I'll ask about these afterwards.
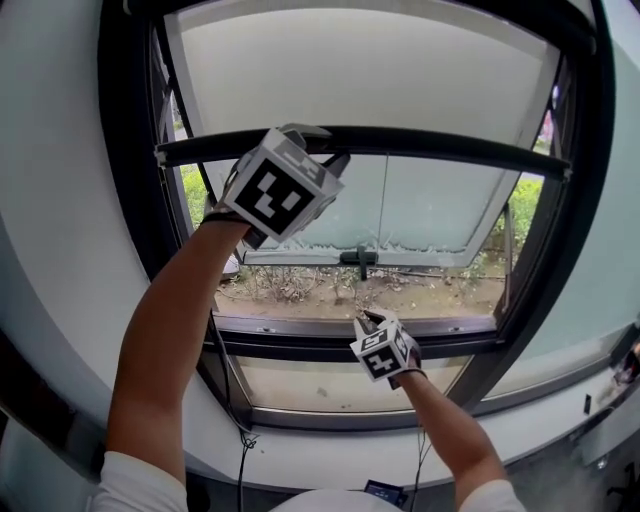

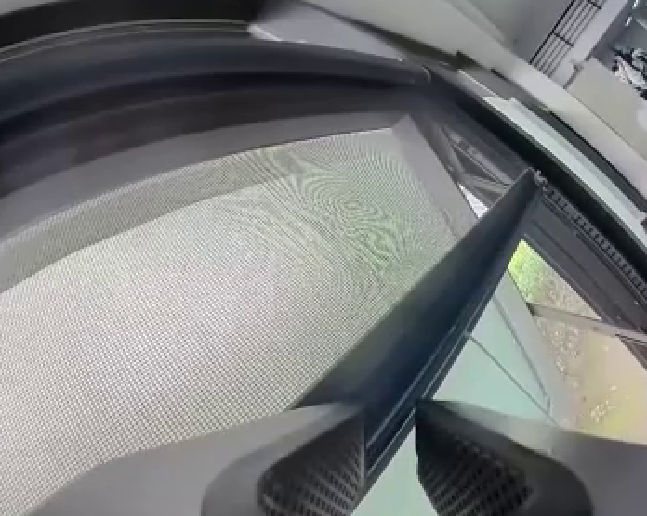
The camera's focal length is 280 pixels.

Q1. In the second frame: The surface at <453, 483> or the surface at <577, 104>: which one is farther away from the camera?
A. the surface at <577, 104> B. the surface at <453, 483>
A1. A

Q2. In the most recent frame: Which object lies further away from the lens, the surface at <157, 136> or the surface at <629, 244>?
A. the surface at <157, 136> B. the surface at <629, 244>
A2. B

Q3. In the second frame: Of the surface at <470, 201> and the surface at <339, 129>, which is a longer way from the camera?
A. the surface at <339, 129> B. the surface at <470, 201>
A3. B

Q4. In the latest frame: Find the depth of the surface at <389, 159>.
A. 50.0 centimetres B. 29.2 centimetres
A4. A

